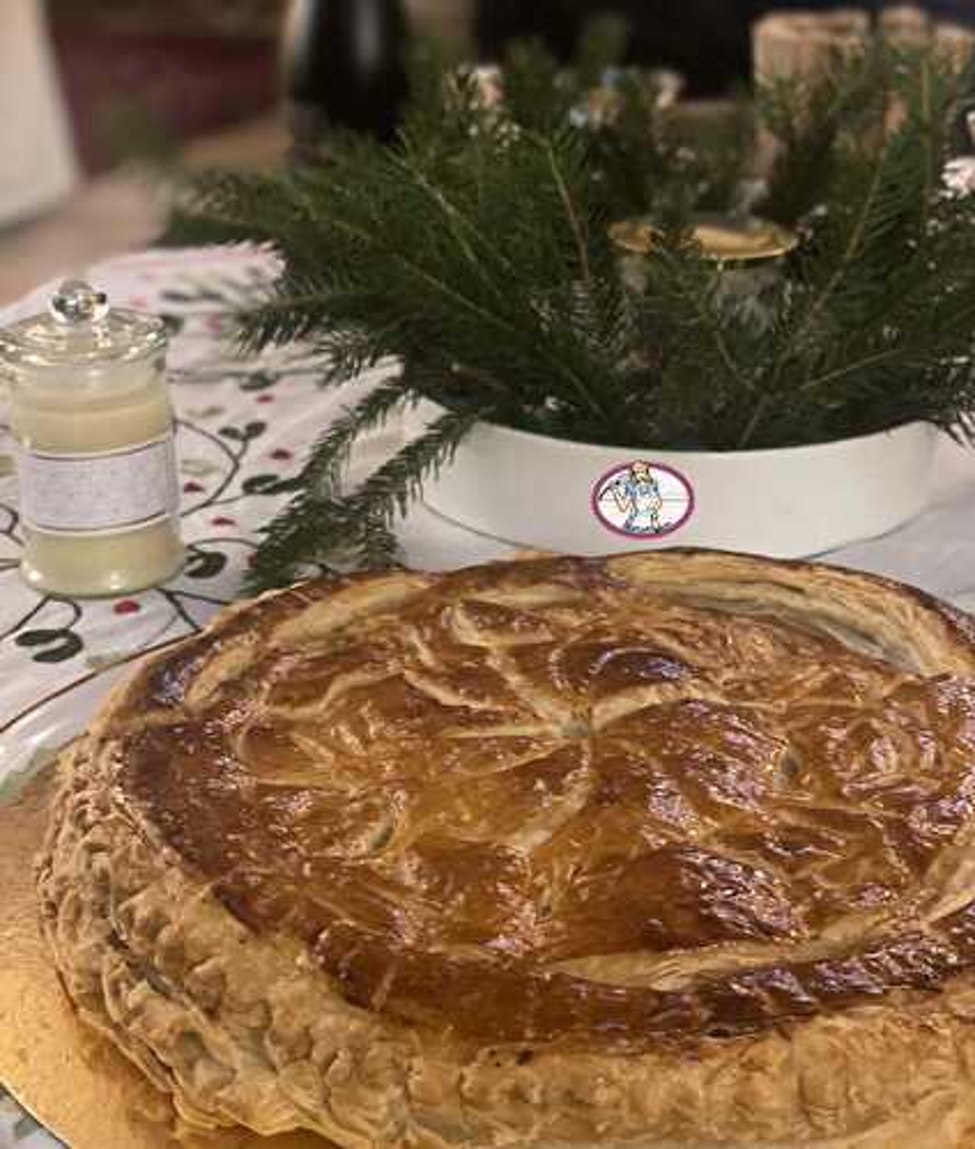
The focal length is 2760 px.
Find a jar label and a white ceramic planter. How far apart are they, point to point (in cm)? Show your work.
Jar label: at (100, 488), depth: about 118.2 cm
White ceramic planter: at (684, 490), depth: about 118.5 cm
Difference in the image plane: about 25.0 cm
Depth difference = 118.5 - 118.2 = 0.3 cm
Distance = sqrt(difference in the image plane^2 + depth difference^2) = sqrt(25.0^2 + 0.3^2) = 25.0 cm
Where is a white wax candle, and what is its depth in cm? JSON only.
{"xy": [97, 479], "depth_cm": 117.8}
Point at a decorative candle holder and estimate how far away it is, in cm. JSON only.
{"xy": [725, 249], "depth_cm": 127.6}
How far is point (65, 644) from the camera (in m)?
1.177
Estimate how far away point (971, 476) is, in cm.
134.0
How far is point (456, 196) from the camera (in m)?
1.189
